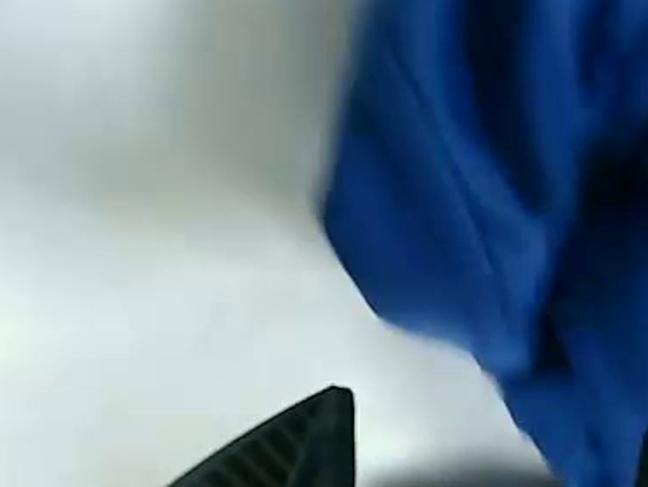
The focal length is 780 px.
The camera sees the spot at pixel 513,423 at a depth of 186 mm.
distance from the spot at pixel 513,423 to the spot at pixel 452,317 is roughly 34 mm
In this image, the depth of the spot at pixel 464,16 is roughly 162 mm.
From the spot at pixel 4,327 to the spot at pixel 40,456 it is 31 mm.
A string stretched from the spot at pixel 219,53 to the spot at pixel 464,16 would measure 53 mm.
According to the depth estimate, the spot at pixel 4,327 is 182 mm from the camera.
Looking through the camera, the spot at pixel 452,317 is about 176 mm away.
